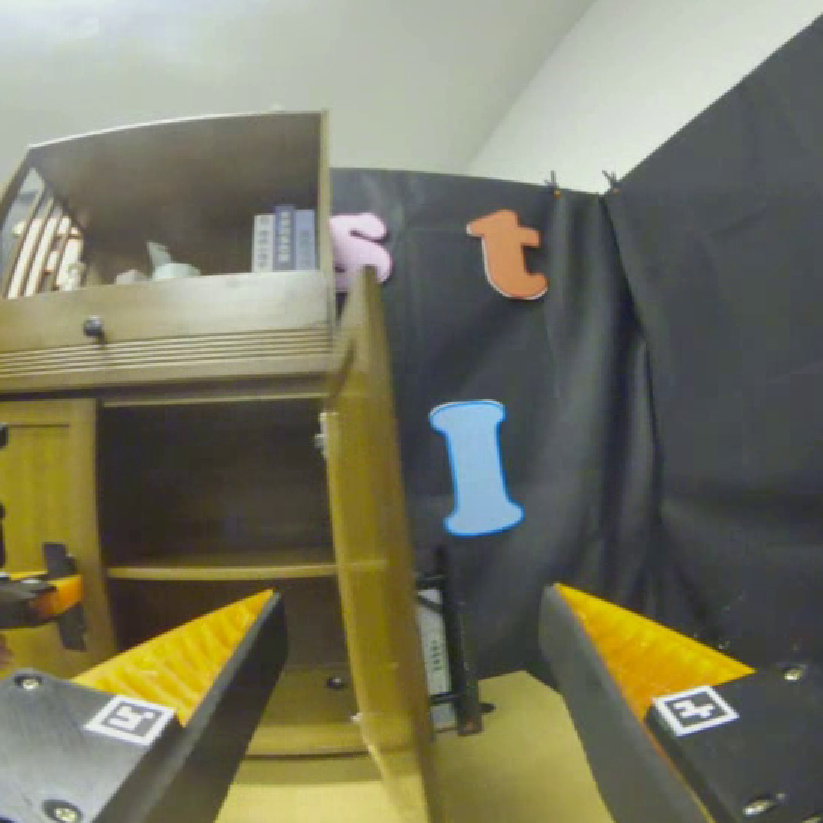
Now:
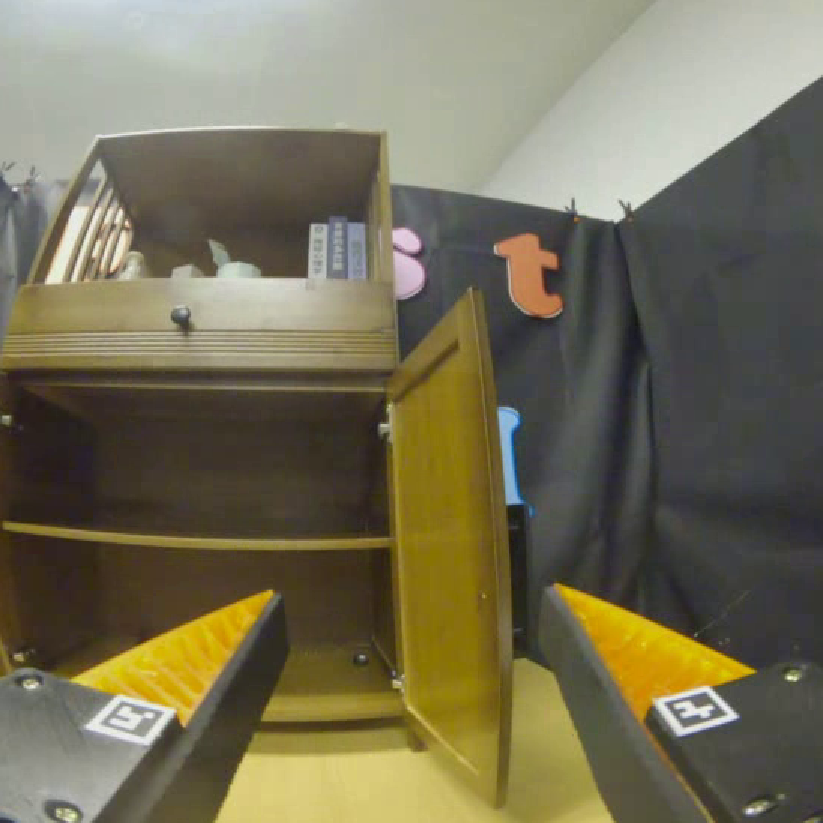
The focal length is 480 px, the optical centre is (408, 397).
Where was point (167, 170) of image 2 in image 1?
[104, 172]
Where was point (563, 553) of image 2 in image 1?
[561, 555]
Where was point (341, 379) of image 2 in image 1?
[274, 385]
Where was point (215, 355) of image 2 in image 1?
[136, 367]
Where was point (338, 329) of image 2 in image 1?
[265, 329]
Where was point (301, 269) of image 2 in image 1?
[245, 265]
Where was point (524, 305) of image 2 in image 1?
[504, 287]
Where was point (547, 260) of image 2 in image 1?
[527, 237]
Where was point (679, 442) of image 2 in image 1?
[682, 429]
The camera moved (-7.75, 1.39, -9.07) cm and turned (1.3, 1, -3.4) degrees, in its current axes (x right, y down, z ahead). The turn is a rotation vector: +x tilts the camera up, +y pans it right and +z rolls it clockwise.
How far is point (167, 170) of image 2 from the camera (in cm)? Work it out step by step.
Match in image 1: (104, 172)
Lens distortion: too large to triangulate
Estimated depth ~ 83.2 cm
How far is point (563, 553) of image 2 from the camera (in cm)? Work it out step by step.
Match in image 1: (561, 555)
Lens distortion: too large to triangulate
Estimated depth ~ 99.4 cm
